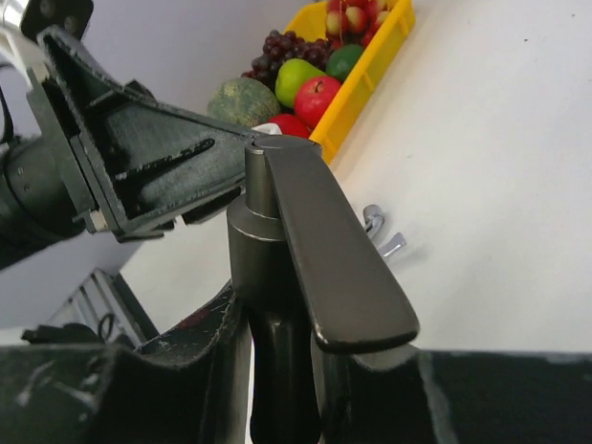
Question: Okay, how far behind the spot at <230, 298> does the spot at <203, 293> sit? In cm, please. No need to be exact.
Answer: Approx. 42 centimetres.

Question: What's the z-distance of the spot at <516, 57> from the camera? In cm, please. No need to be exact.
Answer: Approx. 47 centimetres.

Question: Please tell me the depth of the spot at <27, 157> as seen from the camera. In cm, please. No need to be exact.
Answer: Approx. 19 centimetres.

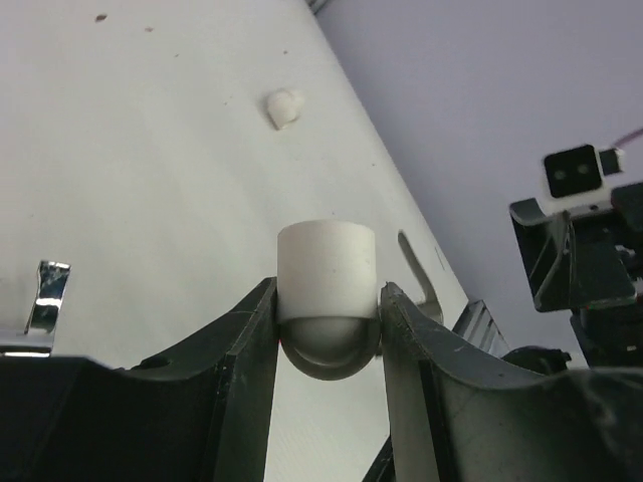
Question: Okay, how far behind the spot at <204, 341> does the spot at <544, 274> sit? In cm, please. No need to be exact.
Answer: Approx. 19 centimetres.

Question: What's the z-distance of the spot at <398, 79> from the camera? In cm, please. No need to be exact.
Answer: Approx. 79 centimetres.

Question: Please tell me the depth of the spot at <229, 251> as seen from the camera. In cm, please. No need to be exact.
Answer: Approx. 37 centimetres.

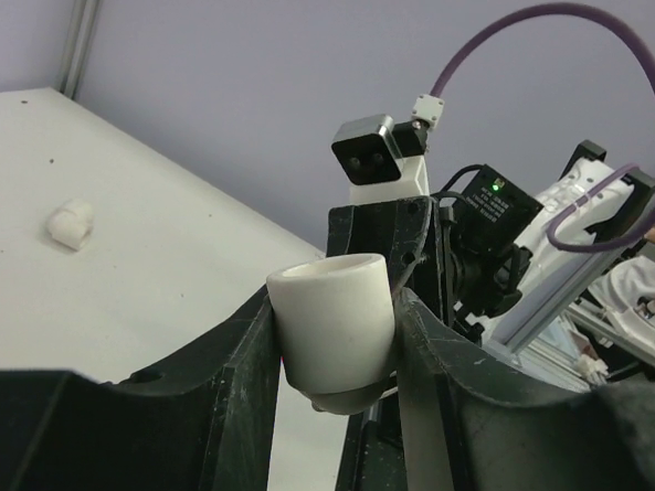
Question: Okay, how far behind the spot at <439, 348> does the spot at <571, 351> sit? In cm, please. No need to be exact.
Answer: Approx. 94 centimetres.

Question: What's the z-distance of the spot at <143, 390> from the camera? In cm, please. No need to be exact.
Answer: Approx. 7 centimetres.

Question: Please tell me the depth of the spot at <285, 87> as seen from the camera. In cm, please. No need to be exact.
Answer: Approx. 76 centimetres.

